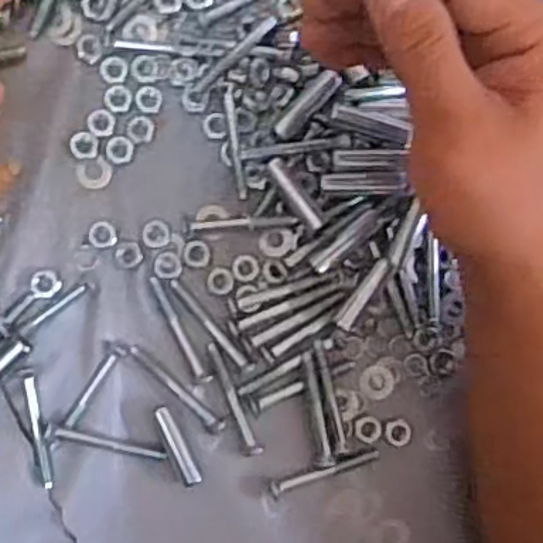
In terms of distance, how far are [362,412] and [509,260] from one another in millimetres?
121

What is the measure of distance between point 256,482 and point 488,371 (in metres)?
0.122

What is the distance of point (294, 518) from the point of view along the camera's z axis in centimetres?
37.7

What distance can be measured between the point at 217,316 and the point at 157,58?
12.5cm

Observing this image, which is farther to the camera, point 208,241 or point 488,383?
point 208,241

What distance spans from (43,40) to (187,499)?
226 millimetres

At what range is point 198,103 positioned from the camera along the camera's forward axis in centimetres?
37.8

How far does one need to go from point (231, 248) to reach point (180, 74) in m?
0.086

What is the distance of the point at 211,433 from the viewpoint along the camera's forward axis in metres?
0.374

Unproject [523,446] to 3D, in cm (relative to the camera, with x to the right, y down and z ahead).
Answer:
(10.9, 7.6, 34.2)

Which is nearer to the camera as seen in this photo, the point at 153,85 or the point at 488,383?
the point at 488,383

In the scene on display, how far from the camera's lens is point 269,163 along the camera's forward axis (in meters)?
0.373

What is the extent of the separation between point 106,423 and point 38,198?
4.30 inches

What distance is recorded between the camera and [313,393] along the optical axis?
0.372 meters

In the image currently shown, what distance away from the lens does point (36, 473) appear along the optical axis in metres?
0.354

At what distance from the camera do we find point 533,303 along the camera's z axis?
1.001 ft

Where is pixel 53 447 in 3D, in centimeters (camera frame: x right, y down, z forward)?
(-10.0, 8.0, 35.6)

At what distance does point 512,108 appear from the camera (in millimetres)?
272

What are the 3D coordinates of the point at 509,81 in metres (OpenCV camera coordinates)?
(0.082, -0.066, 0.276)

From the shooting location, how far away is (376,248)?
385mm
